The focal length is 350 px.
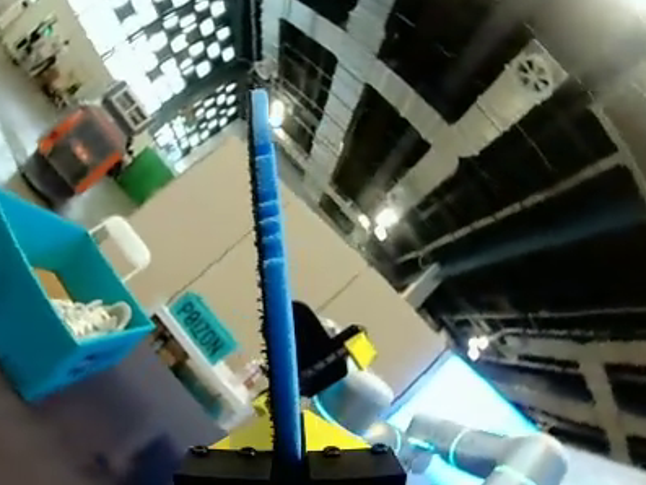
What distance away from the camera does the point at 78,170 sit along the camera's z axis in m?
2.93

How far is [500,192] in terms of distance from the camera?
5.45m

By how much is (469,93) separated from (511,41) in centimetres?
123.4

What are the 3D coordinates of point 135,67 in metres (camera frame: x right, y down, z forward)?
(-4.076, -4.134, 6.257)

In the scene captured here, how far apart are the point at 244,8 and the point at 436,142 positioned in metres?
5.25

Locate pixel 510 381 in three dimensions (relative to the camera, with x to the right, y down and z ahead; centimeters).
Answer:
(446.1, 307.2, 670.9)

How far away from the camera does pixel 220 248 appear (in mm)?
2507

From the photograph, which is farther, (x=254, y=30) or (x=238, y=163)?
(x=254, y=30)

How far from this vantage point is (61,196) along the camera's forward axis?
296.0 cm

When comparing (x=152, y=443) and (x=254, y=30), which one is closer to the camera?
(x=152, y=443)

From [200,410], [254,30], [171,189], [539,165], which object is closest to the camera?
[200,410]

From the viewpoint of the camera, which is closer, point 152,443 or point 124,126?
point 152,443

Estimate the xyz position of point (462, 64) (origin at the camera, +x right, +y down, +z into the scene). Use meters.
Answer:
(2.196, -2.794, 4.516)

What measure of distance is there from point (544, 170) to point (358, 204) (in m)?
4.79

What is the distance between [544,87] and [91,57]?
817.4cm

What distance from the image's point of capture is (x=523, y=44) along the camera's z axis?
356.9cm

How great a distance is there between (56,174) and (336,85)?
538.7 cm

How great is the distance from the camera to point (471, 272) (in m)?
6.89

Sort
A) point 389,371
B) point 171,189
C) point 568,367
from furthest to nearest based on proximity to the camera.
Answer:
point 568,367 → point 171,189 → point 389,371

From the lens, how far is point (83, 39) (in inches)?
193.73

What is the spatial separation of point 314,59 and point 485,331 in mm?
7200

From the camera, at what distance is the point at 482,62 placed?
4244 mm

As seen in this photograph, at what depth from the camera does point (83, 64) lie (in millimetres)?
5302
